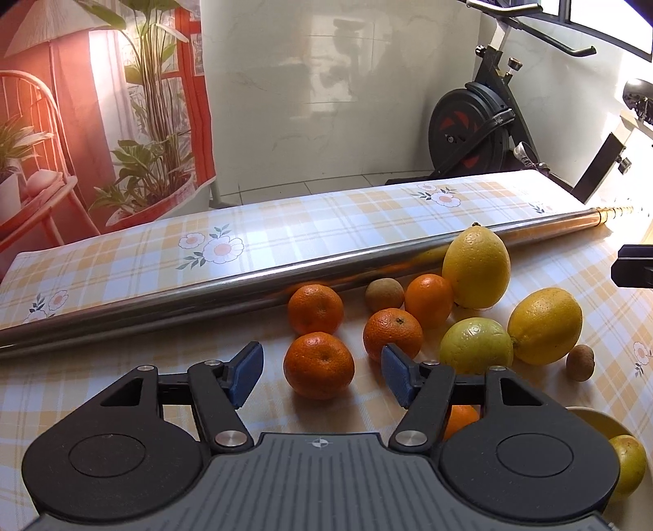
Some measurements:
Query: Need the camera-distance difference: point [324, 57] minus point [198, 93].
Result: 0.225 m
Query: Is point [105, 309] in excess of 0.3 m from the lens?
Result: No
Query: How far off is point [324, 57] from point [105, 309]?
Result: 1.221 m
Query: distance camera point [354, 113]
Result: 1.206 m
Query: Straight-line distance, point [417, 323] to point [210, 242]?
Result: 0.201 m
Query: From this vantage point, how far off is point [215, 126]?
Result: 1.039 m
